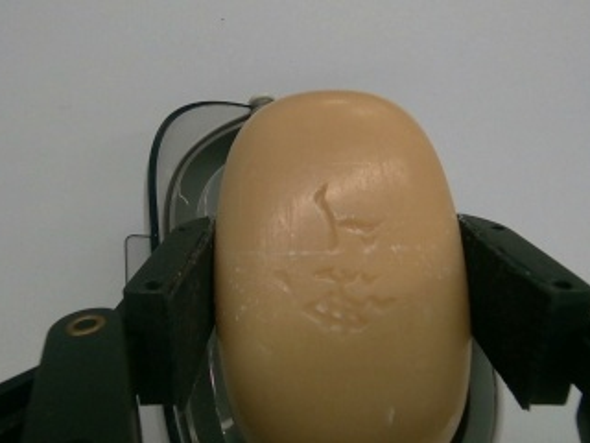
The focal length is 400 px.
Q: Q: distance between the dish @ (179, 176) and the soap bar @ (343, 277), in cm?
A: 8.3 cm
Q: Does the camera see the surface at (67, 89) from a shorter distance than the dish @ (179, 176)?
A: nope
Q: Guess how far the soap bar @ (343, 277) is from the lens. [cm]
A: 7.7 cm
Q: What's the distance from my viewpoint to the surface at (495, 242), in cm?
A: 8.3 cm
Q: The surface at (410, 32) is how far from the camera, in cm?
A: 22.9 cm
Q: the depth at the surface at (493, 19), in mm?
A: 237 mm
